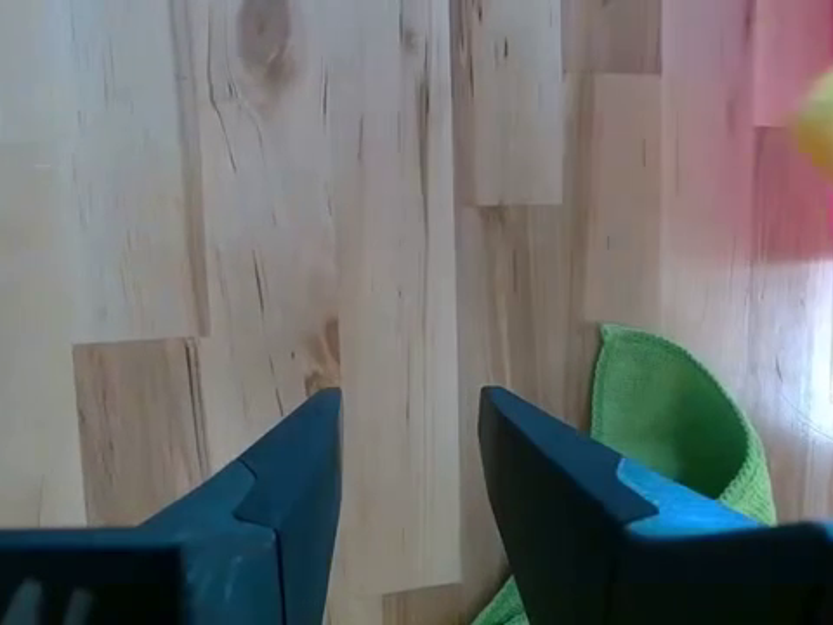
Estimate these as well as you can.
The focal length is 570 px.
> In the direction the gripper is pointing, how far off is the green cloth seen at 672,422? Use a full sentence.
The fingertips would come level with the green cloth seen at 672,422 after a forward move of 0.097 m.
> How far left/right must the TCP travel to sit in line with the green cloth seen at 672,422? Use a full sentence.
The side-to-side move that centers the gripper on the green cloth seen at 672,422 is 0.113 m right.
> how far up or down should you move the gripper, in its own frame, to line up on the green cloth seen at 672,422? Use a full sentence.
In gripper coordinates, the vertical correction needed to align with the green cloth seen at 672,422 is 0.063 m down.
